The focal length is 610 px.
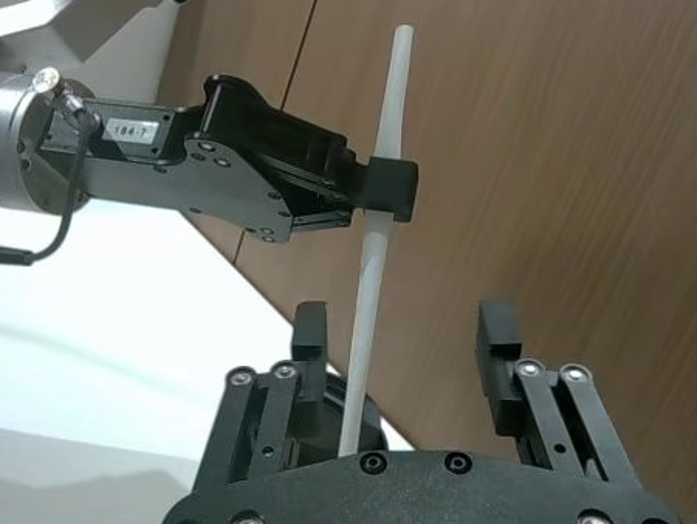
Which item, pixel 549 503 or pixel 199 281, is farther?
pixel 199 281

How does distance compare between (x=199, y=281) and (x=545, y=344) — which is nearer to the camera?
(x=545, y=344)

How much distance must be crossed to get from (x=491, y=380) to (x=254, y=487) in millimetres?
72

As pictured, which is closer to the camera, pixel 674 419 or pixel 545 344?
pixel 674 419

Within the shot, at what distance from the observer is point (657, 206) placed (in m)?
0.386

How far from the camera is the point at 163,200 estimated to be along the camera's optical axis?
262mm

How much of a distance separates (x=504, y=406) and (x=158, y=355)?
44.2 cm

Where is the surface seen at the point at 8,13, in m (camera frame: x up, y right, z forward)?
(0.117, -0.160, 0.283)

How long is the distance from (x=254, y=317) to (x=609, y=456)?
22.14 inches

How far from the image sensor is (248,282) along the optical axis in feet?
2.482

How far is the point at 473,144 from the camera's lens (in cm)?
50.6

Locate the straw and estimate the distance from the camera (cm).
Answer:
(374,273), 23.2 cm

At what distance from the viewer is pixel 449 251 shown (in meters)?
0.517

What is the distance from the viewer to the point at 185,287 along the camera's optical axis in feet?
2.277

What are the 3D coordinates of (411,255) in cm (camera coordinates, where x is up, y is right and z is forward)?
(0.7, 5.7, 55.0)

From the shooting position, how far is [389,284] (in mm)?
568

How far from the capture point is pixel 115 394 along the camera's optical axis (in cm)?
47.5

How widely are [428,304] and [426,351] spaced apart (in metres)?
0.040
